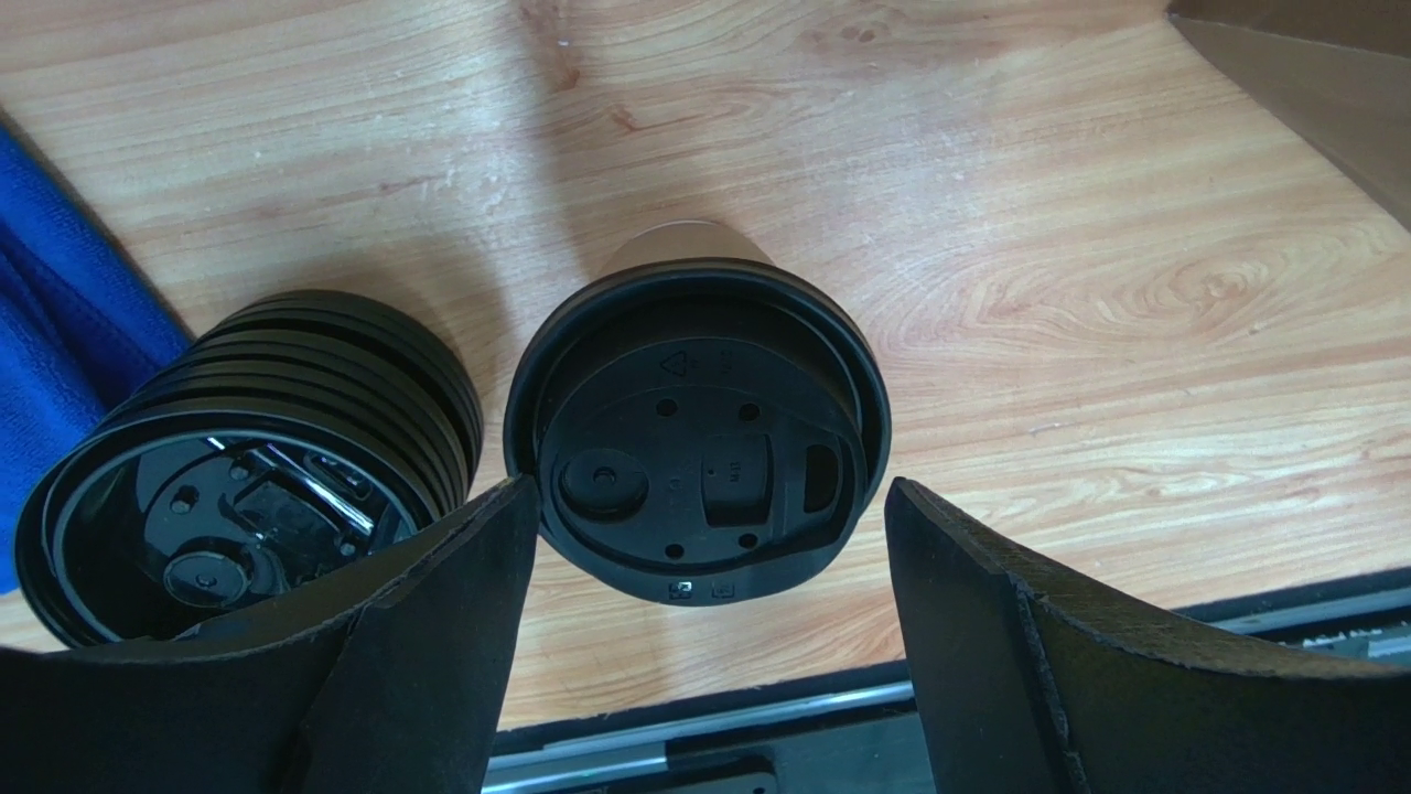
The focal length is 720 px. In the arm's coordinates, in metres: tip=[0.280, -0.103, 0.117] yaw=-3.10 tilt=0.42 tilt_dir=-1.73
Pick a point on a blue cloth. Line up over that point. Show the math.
Blue cloth: pixel (66, 281)
Going straight down, the gripper lands at: (712, 494)
Offset right in the image ≈ -0.191 m
Offset up in the image ≈ 0.020 m
Image right, in the arm's axes = (cos(yaw), sin(yaw)) = (cos(-3.10), sin(-3.10)) = (-0.999, -0.042)
Image up, in the arm's axes = (-sin(yaw), cos(yaw)) = (0.042, -0.999)
Move = offset right × image right + offset up × image up = -0.191 × (-0.999, -0.042) + 0.020 × (0.042, -0.999) = (0.192, -0.012) m
Goal = tip + move = (0.280, -0.103) + (0.192, -0.012) = (0.472, -0.115) m
Distance to move = √(0.192² + (-0.012)²) = 0.192 m
Lined up before the move (within 0.02 m)? 0.192 ≥ 0.02, so no
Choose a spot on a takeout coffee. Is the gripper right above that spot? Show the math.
Takeout coffee: pixel (696, 447)
Going straight down, the gripper lands at: (712, 494)
Offset right in the image ≈ -0.003 m
Offset up in the image ≈ 0.013 m
Image right, in the arm's axes = (cos(yaw), sin(yaw)) = (cos(-3.10), sin(-3.10)) = (-0.999, -0.042)
Image up, in the arm's axes = (-sin(yaw), cos(yaw)) = (0.042, -0.999)
Move = offset right × image right + offset up × image up = -0.003 × (-0.999, -0.042) + 0.013 × (0.042, -0.999) = (0.004, -0.013) m
Goal = tip + move = (0.280, -0.103) + (0.004, -0.013) = (0.284, -0.116) m
Distance to move = √(0.004² + (-0.013)²) = 0.014 m
Lined up (within 0.02 m)? 0.014 < 0.02, so yes
